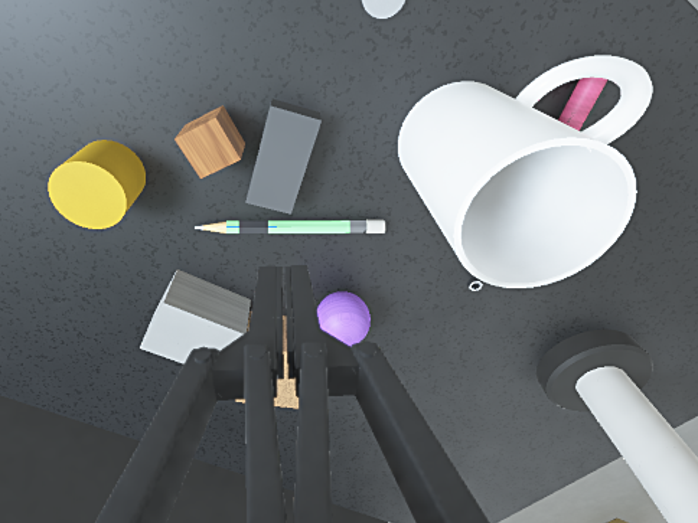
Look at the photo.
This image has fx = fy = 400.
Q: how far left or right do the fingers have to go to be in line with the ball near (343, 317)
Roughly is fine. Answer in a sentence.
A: For the fingers to line up with the ball near (343, 317), the hand should shift 4 cm right.
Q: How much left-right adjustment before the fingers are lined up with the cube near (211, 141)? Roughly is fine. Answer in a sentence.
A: Laterally, the cube near (211, 141) lies away from the gripper tips by 4 cm left.
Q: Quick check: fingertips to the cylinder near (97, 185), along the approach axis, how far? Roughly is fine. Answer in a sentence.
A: Ignoring sideways offset, the cylinder near (97, 185) is ahead of the fingertips along the approach axis by 10 cm.
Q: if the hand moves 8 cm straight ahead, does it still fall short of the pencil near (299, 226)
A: Yes
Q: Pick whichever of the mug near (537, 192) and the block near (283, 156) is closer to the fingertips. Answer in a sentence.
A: Among the mug near (537, 192) and the block near (283, 156), the end effector's fingertips are closer to the block.
